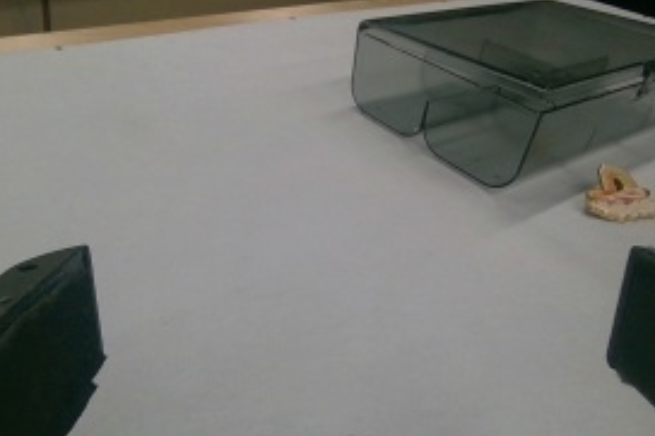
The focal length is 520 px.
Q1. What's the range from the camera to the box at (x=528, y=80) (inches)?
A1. ~8.9 in

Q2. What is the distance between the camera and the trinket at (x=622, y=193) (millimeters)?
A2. ~252 mm

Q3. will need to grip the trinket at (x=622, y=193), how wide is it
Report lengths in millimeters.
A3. ~28 mm

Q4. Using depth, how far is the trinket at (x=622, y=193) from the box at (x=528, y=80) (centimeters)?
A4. ~7.8 cm

